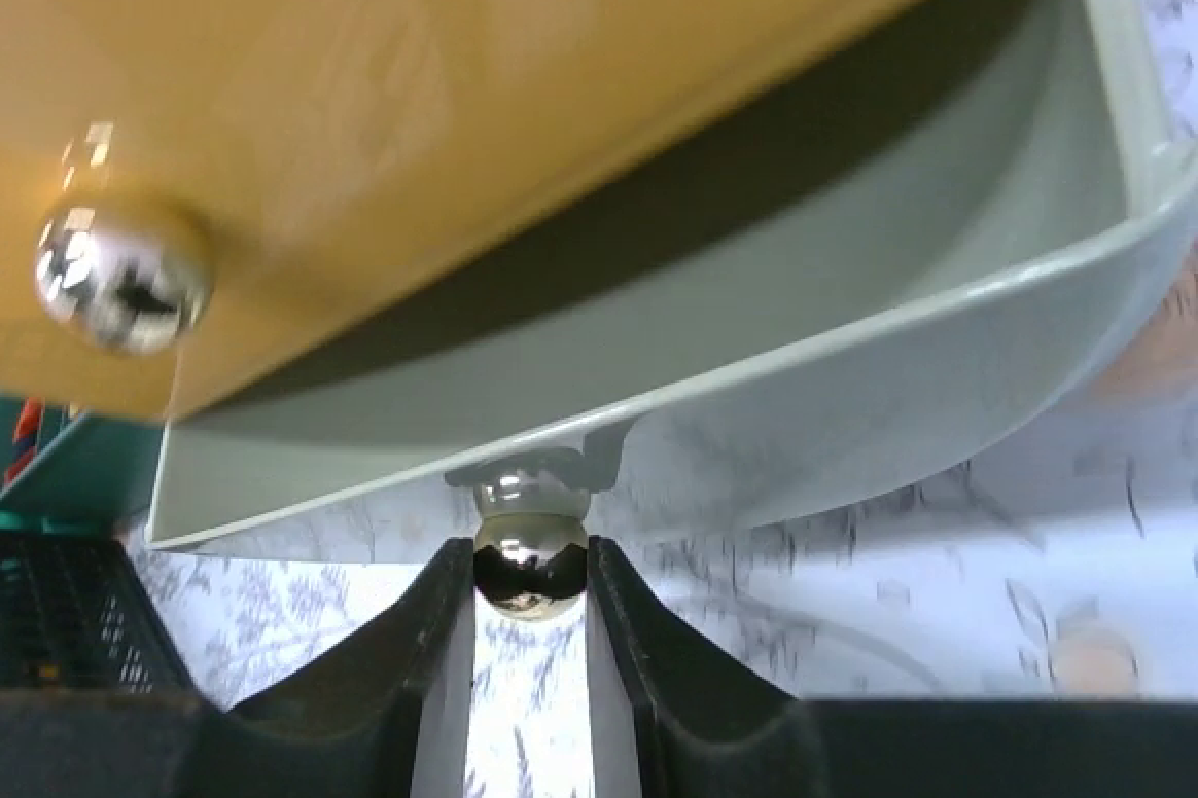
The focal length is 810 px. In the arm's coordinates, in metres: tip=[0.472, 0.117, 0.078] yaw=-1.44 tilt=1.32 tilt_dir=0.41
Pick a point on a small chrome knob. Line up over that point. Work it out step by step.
Small chrome knob: pixel (120, 270)
Where the gripper would land: (731, 594)
Gap right in the picture ≈ 0.006 m, ignoring height (the point only appears left of the landing spot because of the viewpoint)
Gap up in the picture ≈ 0.026 m
Picture right, in the arm's axes = (cos(yaw), sin(yaw)) = (cos(-1.44), sin(-1.44)) = (0.130, -0.991)
Picture up, in the arm's axes = (-sin(yaw), cos(yaw)) = (0.991, 0.130)
Move = gap right × picture right + gap up × picture up = 0.006 × (0.130, -0.991) + 0.026 × (0.991, 0.130) = (0.027, -0.003) m
New position = tip + move = (0.472, 0.117) + (0.027, -0.003) = (0.499, 0.114) m
Distance to move = √(0.027² + (-0.003)²) = 0.027 m
Lined up to begin with (within 0.02 m)? 0.027 ≥ 0.02, so no
